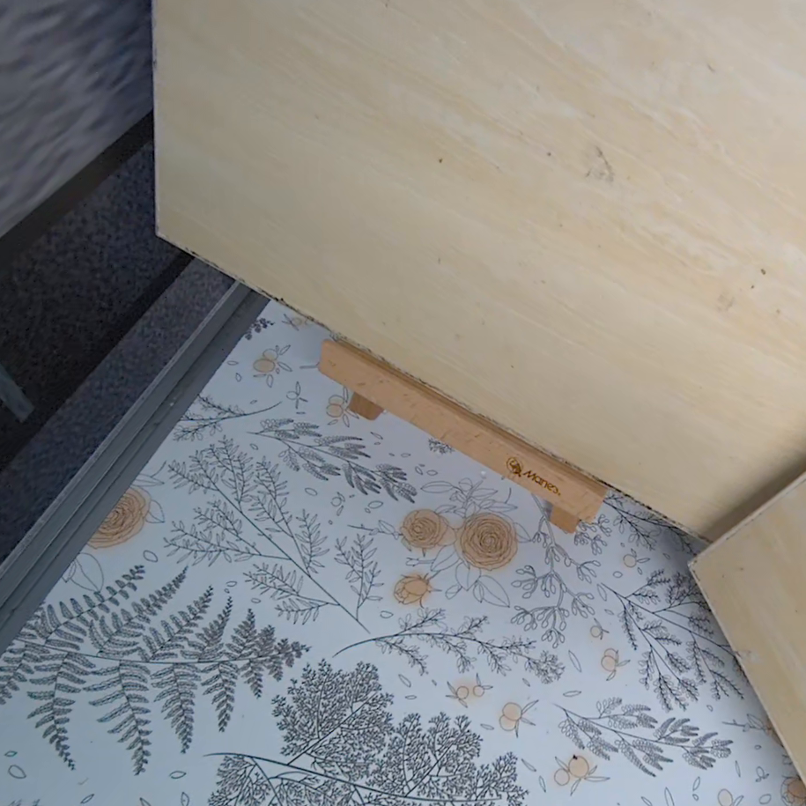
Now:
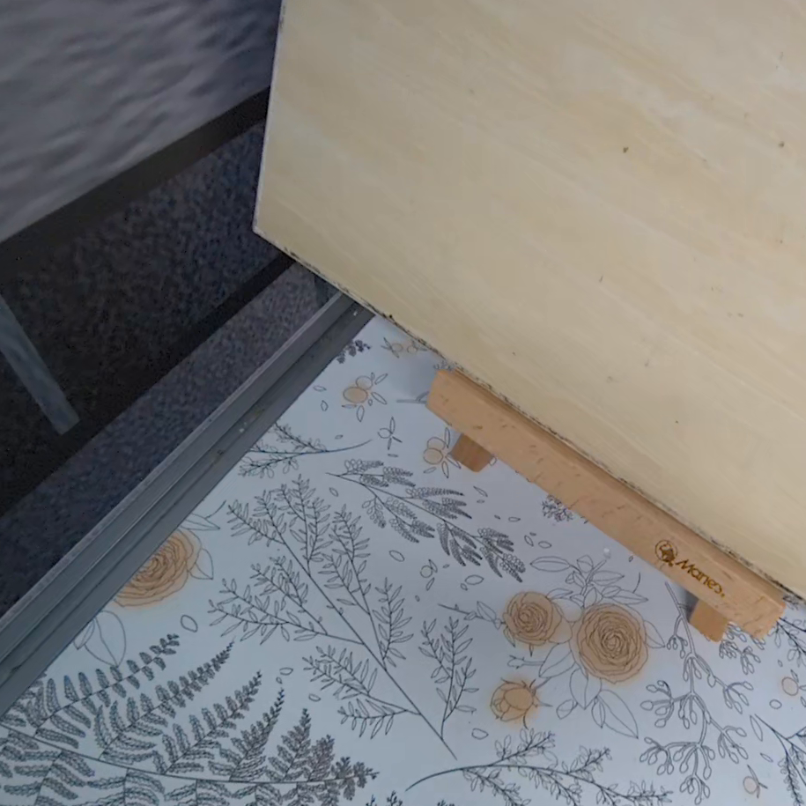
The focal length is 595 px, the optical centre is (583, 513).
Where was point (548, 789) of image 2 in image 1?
[440, 647]
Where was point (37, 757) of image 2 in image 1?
[50, 658]
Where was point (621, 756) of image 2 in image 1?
[496, 620]
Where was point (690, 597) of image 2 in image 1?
[546, 501]
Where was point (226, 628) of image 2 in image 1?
[180, 557]
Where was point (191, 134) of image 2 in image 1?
[92, 162]
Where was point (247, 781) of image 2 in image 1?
[211, 661]
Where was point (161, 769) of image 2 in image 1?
[145, 658]
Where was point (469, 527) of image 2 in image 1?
[368, 464]
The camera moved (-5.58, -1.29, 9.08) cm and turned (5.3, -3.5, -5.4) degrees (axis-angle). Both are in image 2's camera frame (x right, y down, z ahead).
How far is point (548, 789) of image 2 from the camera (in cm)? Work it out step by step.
Match in image 1: (440, 647)
Lens distortion: small, but non-square pixels can throw off triangulation
Depth by eye ≈ 25.8 cm
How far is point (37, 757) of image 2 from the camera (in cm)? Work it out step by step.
Match in image 1: (50, 658)
Lens distortion: small, but non-square pixels can throw off triangulation
Depth by eye ≈ 22.3 cm
